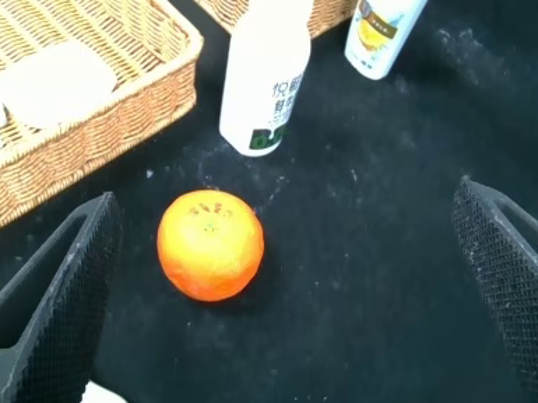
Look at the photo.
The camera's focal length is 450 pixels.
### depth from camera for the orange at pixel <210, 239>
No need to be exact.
around 28 cm

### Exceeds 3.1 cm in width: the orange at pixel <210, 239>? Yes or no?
yes

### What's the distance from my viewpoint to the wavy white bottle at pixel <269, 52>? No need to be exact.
around 31 cm

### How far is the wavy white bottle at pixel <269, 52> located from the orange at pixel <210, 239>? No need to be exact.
around 14 cm

